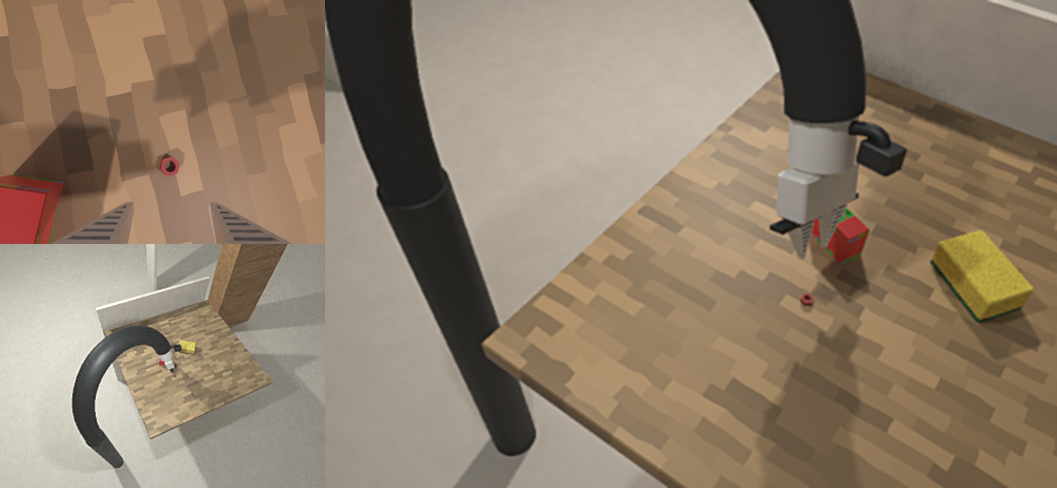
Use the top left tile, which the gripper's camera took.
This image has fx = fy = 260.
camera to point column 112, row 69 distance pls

19.2 cm

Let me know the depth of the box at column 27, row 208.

12.8 cm

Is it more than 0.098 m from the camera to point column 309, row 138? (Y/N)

Y

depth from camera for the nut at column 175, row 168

18.8 cm

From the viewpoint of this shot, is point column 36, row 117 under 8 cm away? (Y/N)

N

